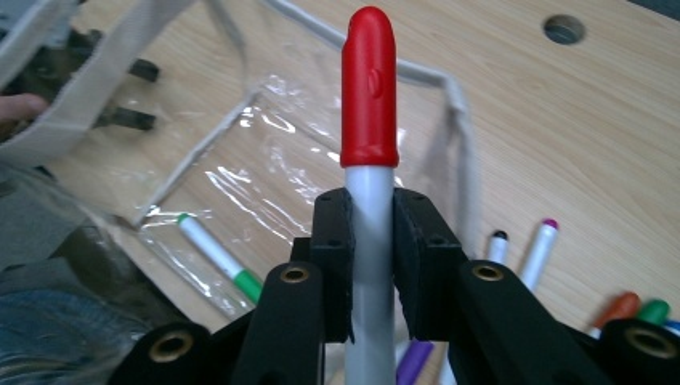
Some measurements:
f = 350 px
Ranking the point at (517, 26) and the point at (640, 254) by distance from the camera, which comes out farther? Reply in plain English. The point at (517, 26) is further.
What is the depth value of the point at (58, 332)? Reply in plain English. It's about 312 millimeters away.
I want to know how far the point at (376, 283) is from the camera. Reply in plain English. The camera is 93 millimeters from the point at (376, 283).
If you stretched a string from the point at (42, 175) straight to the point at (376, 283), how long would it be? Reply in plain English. They're about 449 millimeters apart.
